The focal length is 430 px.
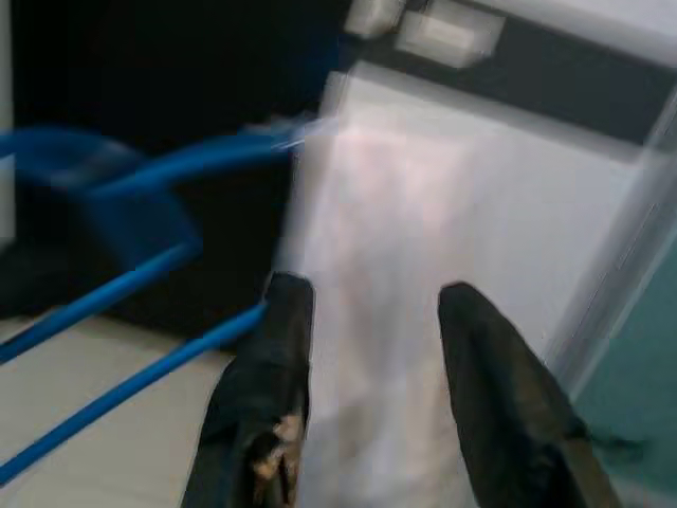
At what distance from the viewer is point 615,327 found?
1.094 m
